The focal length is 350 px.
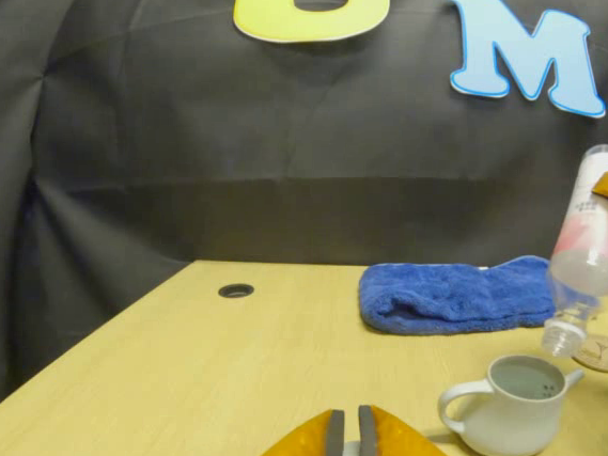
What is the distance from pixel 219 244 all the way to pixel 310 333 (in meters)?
0.35

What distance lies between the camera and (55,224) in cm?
63.2

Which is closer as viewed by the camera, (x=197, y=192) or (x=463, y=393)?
(x=463, y=393)

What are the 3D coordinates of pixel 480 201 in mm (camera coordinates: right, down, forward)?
(338, -66, 598)

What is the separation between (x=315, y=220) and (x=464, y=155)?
1.041 feet

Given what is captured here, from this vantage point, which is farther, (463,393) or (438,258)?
(438,258)

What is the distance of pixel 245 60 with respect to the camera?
1.894ft

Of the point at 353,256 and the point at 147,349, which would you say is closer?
the point at 147,349

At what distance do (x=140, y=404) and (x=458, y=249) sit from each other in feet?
2.01

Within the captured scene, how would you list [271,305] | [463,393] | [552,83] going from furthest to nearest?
[552,83], [271,305], [463,393]

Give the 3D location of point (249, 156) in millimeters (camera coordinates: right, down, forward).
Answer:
(-103, -152, 620)

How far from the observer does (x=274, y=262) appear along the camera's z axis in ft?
2.20

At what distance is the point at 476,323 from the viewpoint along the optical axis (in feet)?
1.23

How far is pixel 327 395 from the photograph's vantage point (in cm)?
26.8

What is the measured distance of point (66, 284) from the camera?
0.67 meters

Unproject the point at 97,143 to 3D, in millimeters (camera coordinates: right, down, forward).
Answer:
(-435, -210, 605)

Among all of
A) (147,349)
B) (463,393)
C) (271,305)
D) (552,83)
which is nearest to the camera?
(463,393)

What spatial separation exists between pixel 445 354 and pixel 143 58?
0.78m

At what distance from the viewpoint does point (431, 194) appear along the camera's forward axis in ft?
1.99

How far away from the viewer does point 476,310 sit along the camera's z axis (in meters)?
0.39

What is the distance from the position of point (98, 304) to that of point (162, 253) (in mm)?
239

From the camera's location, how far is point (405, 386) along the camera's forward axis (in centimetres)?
27.6

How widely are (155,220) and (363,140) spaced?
44.7cm
